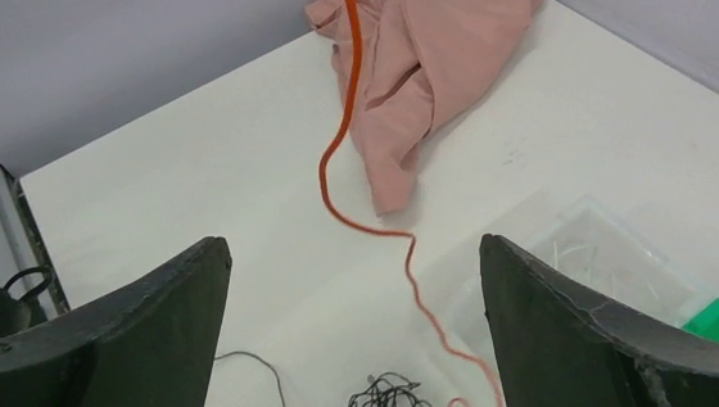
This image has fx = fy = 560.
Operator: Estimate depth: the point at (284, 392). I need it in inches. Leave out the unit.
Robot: 18.5
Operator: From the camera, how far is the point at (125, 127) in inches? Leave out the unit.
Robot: 26.5
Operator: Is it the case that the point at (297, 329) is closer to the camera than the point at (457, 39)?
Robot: Yes.
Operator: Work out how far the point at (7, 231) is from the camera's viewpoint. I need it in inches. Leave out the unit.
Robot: 23.4
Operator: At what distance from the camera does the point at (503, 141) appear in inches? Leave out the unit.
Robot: 24.0
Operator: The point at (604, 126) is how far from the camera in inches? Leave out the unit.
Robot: 24.0
